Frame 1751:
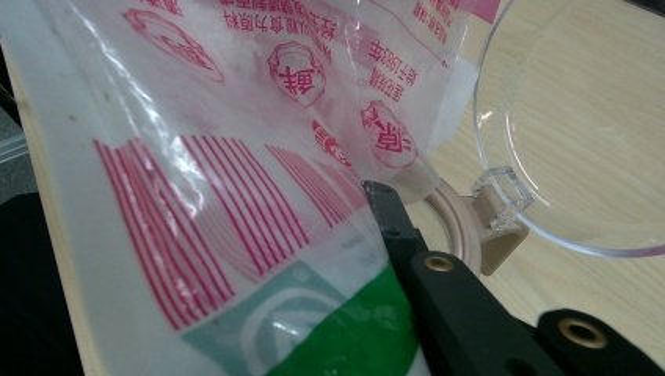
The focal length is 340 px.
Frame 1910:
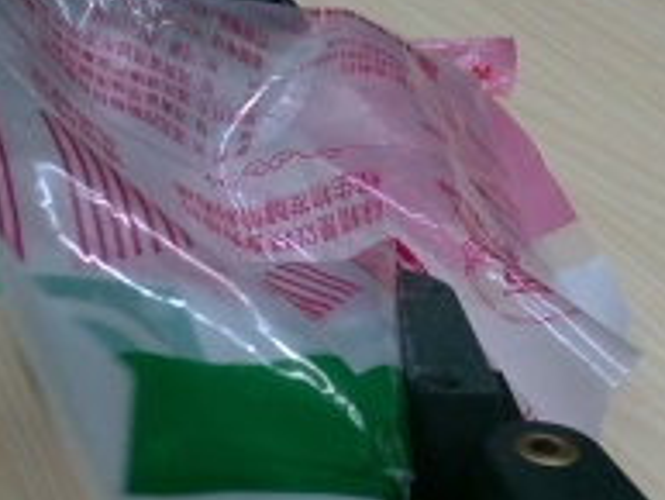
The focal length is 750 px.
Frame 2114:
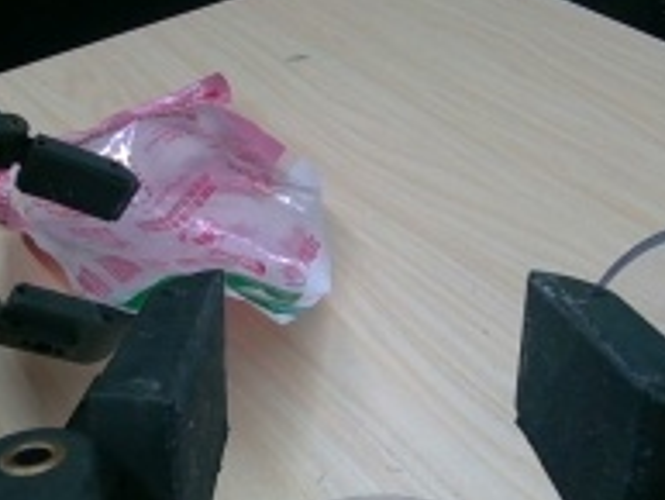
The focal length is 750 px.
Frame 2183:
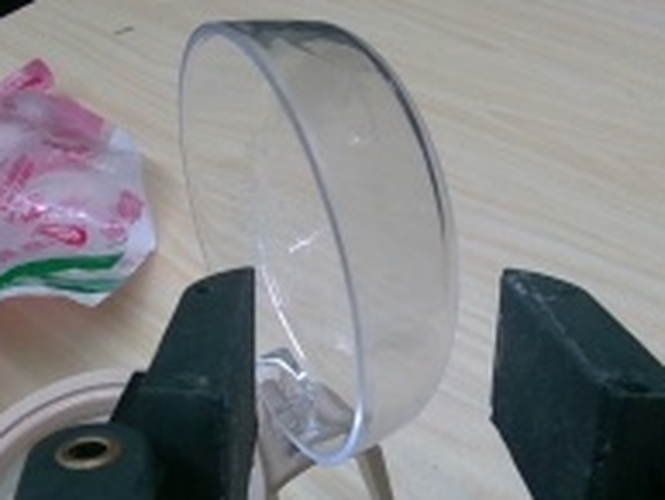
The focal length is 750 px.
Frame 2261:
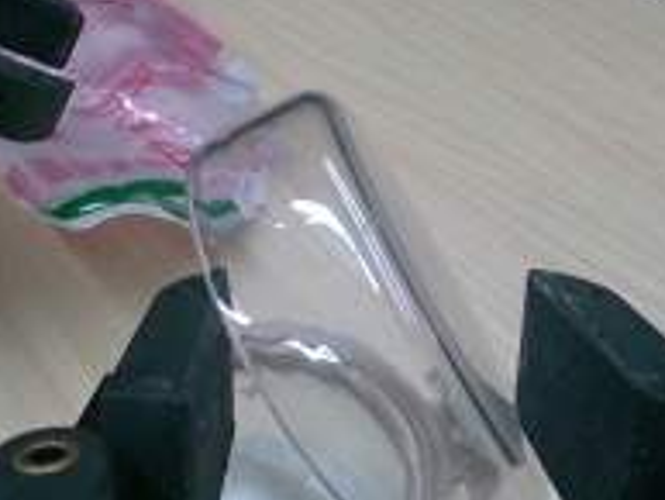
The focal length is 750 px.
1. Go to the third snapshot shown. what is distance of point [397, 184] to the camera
16.2 in
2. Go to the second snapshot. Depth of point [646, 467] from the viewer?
10.0 in
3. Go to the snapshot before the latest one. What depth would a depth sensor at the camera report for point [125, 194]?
14.4 in
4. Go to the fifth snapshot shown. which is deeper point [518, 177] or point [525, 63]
point [525, 63]
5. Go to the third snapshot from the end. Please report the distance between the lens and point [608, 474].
3.1 in
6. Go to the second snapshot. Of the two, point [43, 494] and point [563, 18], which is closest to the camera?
point [43, 494]
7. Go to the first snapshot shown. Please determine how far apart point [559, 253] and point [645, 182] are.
3.9 in
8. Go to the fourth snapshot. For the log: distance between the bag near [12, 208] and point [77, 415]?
7.6 in
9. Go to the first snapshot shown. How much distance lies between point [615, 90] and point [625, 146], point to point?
2.8 in
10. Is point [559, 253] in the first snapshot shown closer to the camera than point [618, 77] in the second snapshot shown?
yep
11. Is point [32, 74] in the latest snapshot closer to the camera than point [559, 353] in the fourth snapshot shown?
nope
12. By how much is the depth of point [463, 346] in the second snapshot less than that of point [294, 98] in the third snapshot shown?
15.4 in
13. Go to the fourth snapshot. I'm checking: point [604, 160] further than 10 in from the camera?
yep
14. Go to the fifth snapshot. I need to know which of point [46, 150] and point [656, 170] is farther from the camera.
point [656, 170]
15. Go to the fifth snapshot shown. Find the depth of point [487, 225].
13.4 in
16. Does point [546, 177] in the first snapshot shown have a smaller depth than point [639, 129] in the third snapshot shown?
yep
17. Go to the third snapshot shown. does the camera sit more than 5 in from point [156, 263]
yep
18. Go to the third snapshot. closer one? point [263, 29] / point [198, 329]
point [198, 329]
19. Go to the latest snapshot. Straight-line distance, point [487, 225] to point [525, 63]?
5.6 in
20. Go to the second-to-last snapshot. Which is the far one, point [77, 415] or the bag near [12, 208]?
the bag near [12, 208]
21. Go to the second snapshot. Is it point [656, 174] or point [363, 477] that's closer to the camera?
point [363, 477]
